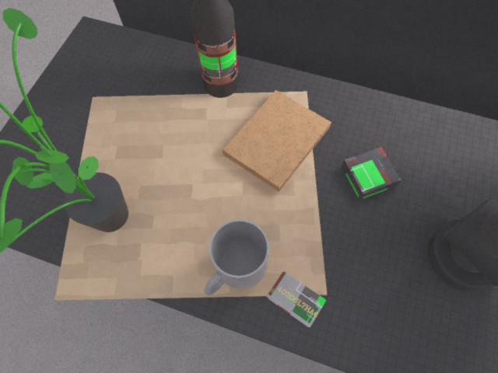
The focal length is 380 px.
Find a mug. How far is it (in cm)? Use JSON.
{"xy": [238, 256], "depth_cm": 67.5}
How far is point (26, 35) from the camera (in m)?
0.42
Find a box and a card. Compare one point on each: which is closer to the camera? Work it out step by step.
Box: at (276, 140), depth ~ 75.3 cm
Card: at (296, 299), depth ~ 64.5 cm
Comparison: 64.5 < 75.3
Answer: card
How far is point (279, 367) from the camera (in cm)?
118.0
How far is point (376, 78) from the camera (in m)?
0.97
